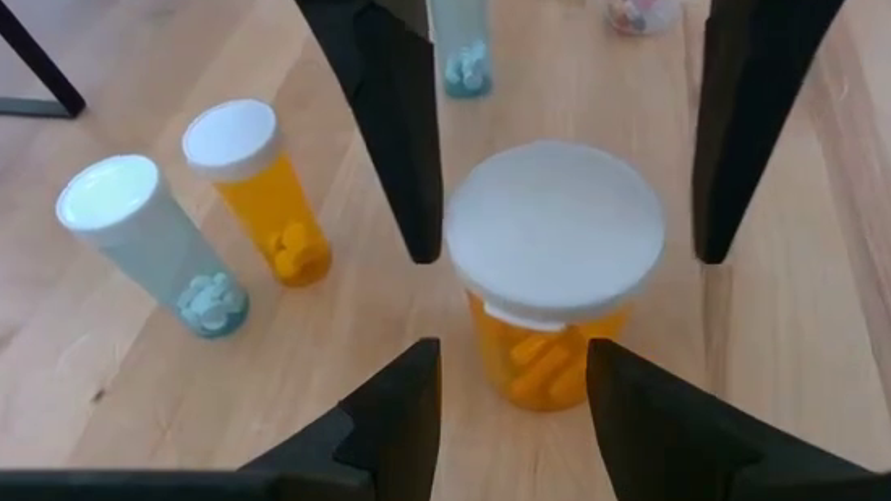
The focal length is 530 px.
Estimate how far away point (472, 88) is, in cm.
23.0
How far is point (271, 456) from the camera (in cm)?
6.2
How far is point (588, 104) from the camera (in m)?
0.224
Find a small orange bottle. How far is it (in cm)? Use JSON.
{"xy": [235, 154], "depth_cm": 13.6}
